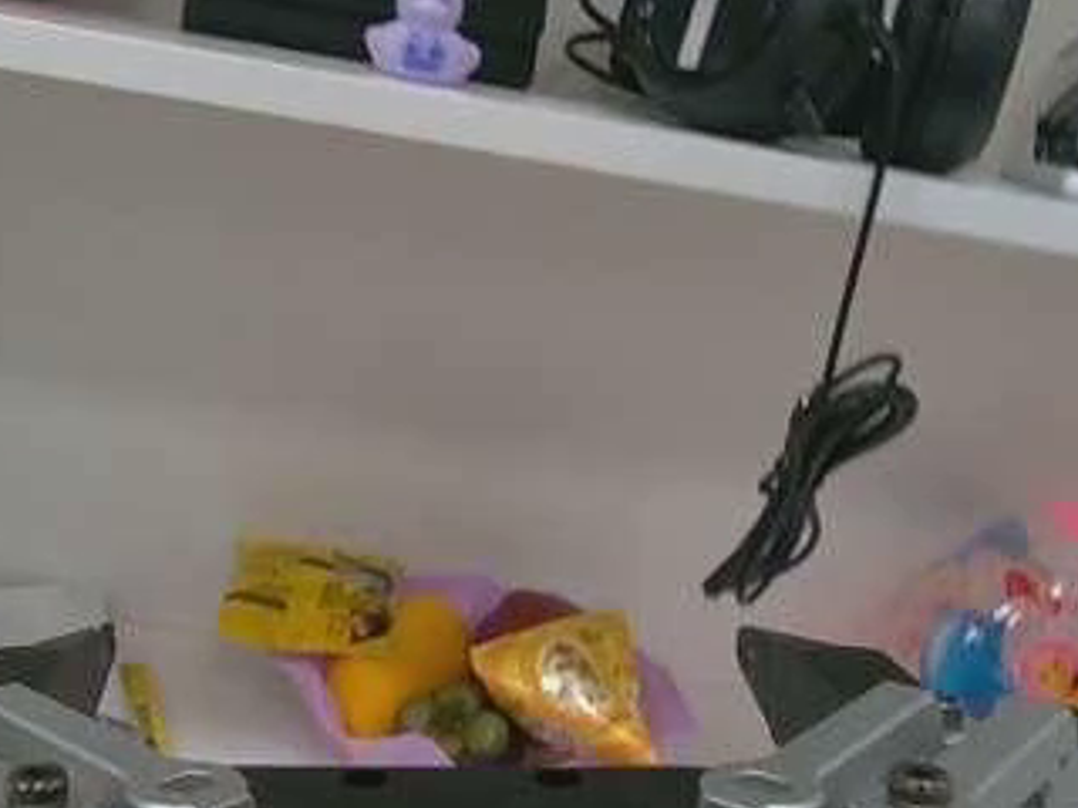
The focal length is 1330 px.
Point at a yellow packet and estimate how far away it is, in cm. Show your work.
Position in the image: (564, 678)
Edge pixels: (510, 713), (639, 684)
Size in pixels = sqrt((639 - 510)^2 + (713 - 684)^2) = 132 px
Real size ≈ 6.6 cm
Distance from the camera = focal length * real size / size in pixels = 1330 * 6.6 / 132 = 66.5 cm
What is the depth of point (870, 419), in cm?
48.5
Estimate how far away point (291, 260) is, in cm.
72.8
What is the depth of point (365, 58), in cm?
59.3
